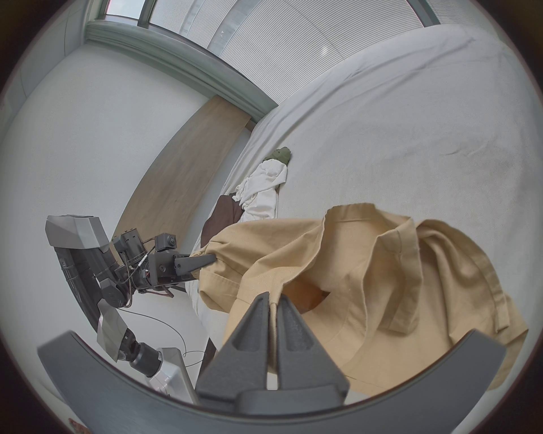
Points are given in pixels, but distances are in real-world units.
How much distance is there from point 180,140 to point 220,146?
291 millimetres

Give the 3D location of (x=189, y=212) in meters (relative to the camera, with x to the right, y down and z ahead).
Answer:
(-0.500, -0.030, 0.834)

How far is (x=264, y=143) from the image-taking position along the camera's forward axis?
0.706 meters

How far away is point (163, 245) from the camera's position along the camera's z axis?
0.217m

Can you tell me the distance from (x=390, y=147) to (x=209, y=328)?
62.6 cm

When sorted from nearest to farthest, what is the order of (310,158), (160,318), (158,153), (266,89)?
(310,158) → (160,318) → (158,153) → (266,89)

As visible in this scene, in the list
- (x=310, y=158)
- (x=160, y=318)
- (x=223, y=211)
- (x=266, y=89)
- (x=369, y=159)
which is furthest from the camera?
(x=266, y=89)

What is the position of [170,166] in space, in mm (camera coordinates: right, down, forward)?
(-637, -323, 787)

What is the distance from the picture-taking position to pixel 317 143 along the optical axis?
1.176 ft

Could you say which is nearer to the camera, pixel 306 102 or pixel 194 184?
pixel 306 102

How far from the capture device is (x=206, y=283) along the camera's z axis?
0.568 feet

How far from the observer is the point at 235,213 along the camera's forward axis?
47.3 cm

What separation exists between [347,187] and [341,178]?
0.027 meters

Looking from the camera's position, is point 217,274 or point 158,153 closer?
point 217,274

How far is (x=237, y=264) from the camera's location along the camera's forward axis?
0.683 ft

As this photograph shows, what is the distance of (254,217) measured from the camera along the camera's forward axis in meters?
0.386

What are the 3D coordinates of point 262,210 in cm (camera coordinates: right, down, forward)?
(-2.0, -1.9, 37.1)

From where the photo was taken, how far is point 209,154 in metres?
0.943

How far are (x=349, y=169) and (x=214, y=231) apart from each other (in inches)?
17.60

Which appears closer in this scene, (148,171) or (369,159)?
(369,159)

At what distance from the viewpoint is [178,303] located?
74.3 centimetres

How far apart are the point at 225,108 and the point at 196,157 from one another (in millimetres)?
565

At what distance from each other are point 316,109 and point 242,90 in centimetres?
86.9
